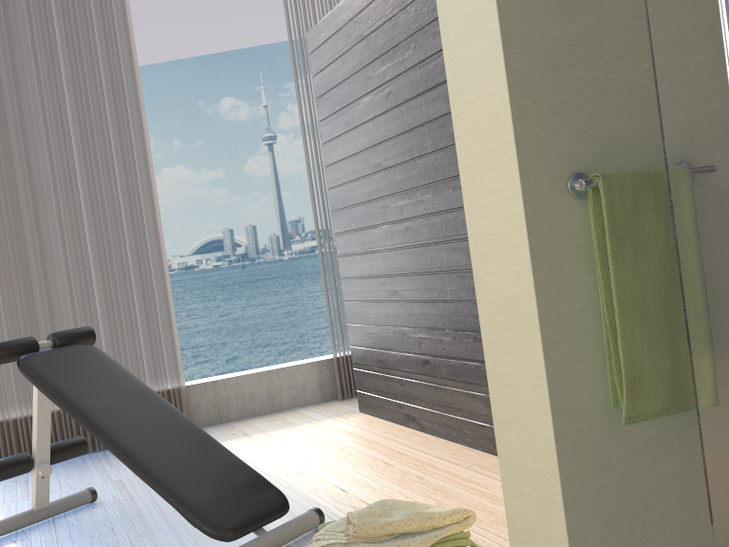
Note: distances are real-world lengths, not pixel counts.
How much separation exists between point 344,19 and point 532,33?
291cm

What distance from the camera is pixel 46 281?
457 centimetres

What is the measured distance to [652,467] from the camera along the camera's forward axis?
4.92 feet

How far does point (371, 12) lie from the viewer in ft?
12.8

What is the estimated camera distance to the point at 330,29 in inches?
172

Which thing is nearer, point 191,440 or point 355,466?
point 191,440

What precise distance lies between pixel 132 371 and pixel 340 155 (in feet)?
5.53

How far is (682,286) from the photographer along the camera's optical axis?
3.74 feet

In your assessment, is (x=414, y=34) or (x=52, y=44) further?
(x=52, y=44)

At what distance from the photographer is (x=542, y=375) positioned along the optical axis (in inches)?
56.3

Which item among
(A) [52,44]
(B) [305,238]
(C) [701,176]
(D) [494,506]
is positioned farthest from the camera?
(B) [305,238]

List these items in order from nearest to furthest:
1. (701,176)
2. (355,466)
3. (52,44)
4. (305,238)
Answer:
(701,176) < (355,466) < (52,44) < (305,238)

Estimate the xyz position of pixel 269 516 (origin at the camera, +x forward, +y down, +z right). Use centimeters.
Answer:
(265, 76, -30)

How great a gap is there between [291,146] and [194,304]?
770 centimetres

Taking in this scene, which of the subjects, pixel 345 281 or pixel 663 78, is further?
pixel 345 281

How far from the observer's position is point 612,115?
149cm

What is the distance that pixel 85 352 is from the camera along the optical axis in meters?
3.23

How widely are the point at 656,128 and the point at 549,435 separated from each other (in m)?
0.59

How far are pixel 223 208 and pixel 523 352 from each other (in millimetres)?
34016

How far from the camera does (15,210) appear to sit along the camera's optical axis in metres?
4.54

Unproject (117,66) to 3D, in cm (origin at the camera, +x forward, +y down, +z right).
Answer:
(475, -116, -139)

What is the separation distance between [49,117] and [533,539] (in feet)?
12.9

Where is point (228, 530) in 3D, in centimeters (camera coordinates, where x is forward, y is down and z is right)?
(253, 77, -41)
